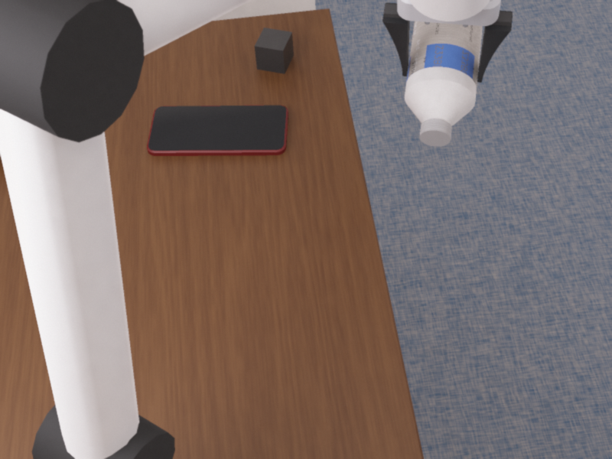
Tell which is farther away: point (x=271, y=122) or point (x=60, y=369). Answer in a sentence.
Of point (x=271, y=122) and point (x=60, y=369), the more remote from the camera is point (x=271, y=122).
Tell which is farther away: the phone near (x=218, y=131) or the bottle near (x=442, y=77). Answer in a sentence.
Of the phone near (x=218, y=131) and the bottle near (x=442, y=77), the more remote from the camera is the phone.
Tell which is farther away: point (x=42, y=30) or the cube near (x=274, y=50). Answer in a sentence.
Of point (x=42, y=30) and the cube near (x=274, y=50), the more remote from the camera is the cube near (x=274, y=50).
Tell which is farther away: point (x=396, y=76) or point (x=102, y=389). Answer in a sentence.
Of point (x=396, y=76) and point (x=102, y=389), the more remote from the camera is point (x=396, y=76).
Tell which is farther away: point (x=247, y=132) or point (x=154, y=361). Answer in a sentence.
Of point (x=247, y=132) and point (x=154, y=361), the more remote from the camera is point (x=247, y=132).
